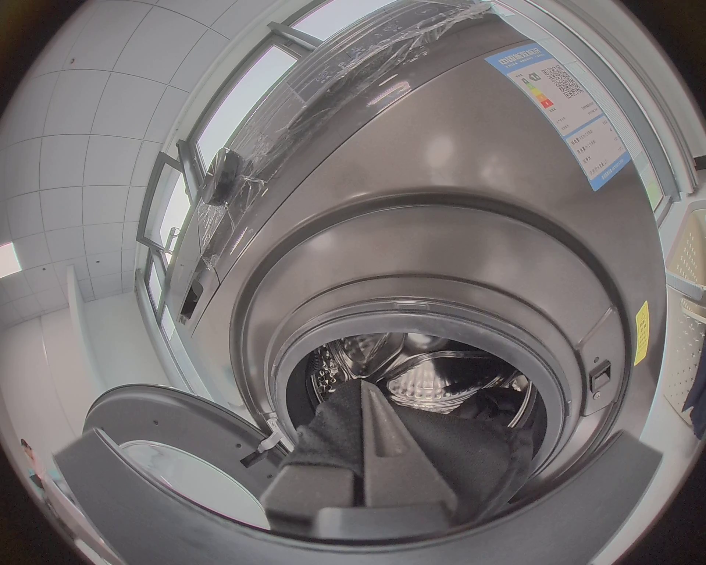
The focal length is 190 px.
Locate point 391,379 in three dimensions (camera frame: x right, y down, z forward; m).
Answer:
(0.105, 0.267, 0.485)

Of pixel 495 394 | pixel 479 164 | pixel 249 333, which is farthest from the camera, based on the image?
pixel 495 394

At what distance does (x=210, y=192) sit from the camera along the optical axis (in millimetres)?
145

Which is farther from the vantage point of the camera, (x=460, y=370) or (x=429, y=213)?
(x=460, y=370)

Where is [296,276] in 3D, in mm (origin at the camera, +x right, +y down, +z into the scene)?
(-49, -5, 159)

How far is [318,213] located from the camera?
12.9 cm

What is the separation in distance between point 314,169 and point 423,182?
0.074 meters

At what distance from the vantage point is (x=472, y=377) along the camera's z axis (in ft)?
1.326

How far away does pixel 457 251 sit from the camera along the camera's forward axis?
0.108 meters

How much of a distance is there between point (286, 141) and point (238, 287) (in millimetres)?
143

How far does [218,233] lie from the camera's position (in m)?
0.168

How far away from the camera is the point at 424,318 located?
11.7cm

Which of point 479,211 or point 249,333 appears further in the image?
point 249,333

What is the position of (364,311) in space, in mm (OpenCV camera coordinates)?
(8, 21, 135)

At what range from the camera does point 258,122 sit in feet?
0.433

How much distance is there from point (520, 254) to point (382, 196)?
92 millimetres

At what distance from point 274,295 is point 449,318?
14.9 centimetres

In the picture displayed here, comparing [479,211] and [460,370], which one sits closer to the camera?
[479,211]

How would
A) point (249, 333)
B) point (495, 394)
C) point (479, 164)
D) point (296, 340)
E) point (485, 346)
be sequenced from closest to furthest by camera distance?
point (479, 164) → point (485, 346) → point (296, 340) → point (249, 333) → point (495, 394)

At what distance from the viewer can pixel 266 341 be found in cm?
19.4

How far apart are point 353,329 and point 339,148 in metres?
0.128

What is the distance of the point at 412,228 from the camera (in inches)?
4.53

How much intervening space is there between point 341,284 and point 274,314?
0.083 meters
